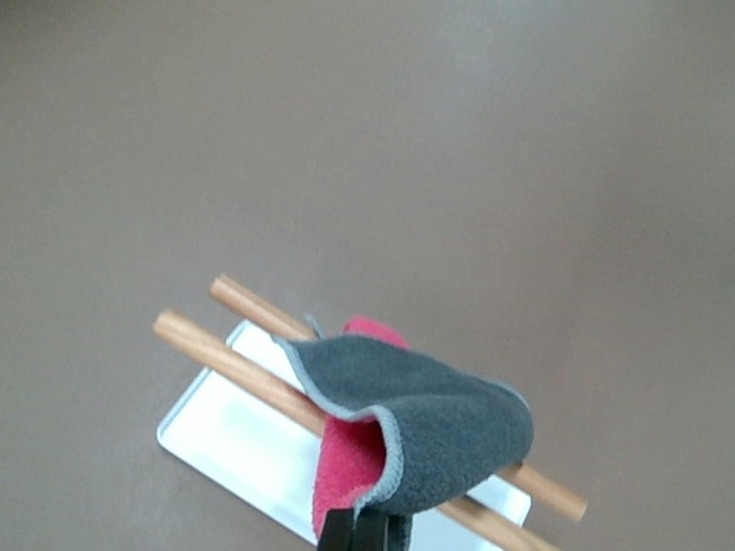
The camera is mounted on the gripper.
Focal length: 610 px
Input: Could you check which is nearer to the camera, the towel at <427, 419> or the spot at <523, 149>?
Output: towel at <427, 419>
Input: Tell me the distance from the camera to the spot at <371, 332>. In millimeters, please. Just the number.
Output: 315
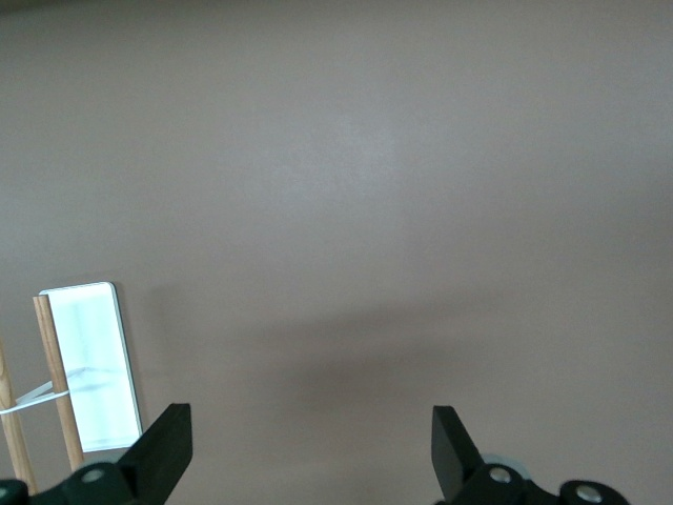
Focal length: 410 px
Input: Tell me the distance from the camera to the rack at <60, 384>. In millimeters, please. Just the number.
Output: 500
